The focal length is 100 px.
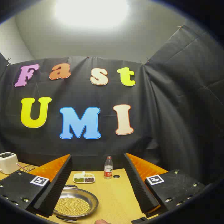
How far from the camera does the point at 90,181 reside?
1.740 feet

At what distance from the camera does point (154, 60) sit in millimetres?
933

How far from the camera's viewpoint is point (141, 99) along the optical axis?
3.125 feet

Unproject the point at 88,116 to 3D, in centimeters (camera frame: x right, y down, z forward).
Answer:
(-19.7, 4.2, 80.8)

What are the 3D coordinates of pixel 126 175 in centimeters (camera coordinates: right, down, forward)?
(14.1, 57.0, 65.2)

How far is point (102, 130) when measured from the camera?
816mm

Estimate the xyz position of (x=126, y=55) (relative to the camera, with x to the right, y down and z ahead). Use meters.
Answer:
(0.395, -1.473, 1.942)

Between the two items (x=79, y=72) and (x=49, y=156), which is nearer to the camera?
(x=49, y=156)

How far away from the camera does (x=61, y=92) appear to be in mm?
793

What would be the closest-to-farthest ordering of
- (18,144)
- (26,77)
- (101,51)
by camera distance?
(18,144) → (26,77) → (101,51)

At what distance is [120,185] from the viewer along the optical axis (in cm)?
49.2

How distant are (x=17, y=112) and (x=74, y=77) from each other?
2.323ft

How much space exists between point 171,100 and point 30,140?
1.302m

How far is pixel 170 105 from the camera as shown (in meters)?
0.748

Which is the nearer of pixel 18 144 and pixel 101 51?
pixel 18 144

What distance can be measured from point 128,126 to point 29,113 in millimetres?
919

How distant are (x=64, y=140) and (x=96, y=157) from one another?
0.325 m

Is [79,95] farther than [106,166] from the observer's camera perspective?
Yes

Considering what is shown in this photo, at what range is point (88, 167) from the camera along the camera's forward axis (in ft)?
2.379

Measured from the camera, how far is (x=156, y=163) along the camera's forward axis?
0.760m

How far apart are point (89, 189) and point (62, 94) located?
0.881 m

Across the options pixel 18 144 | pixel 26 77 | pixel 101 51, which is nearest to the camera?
pixel 18 144

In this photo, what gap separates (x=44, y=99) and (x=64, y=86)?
233 mm
